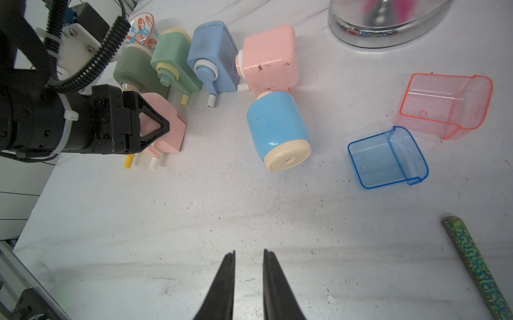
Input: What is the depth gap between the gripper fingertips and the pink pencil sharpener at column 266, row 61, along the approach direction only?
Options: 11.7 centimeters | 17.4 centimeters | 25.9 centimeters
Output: 17.4 centimeters
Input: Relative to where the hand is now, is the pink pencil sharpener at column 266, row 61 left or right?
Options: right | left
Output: right
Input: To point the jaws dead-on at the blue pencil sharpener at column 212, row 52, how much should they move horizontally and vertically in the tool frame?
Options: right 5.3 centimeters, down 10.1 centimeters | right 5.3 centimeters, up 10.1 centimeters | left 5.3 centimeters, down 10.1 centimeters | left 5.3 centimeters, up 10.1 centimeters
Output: left 5.3 centimeters, up 10.1 centimeters
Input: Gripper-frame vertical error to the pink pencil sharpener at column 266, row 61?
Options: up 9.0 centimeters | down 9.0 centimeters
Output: up 9.0 centimeters
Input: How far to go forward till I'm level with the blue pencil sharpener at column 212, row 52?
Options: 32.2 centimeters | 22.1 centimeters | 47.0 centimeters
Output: 22.1 centimeters
